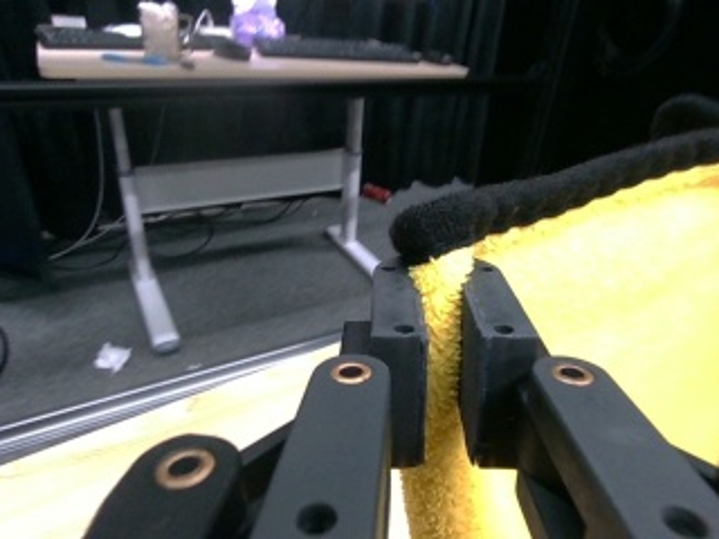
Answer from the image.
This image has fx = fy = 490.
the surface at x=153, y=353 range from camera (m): 1.3
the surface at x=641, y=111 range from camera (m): 1.2
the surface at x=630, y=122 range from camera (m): 1.3
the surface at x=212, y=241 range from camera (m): 1.9
